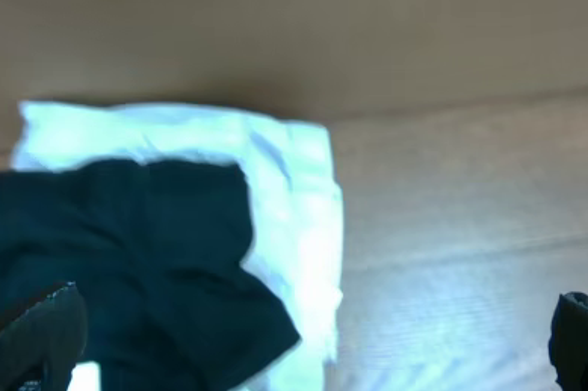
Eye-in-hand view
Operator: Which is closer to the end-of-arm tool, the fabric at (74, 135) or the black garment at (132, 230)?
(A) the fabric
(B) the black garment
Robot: (B) the black garment
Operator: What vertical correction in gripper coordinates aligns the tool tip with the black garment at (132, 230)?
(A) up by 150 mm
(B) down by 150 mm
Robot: (B) down by 150 mm
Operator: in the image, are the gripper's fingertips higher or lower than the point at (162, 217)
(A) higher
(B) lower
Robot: (B) lower
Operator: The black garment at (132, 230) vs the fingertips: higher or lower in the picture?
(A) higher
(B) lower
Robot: (A) higher
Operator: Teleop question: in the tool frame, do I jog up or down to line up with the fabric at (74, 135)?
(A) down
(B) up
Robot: (A) down
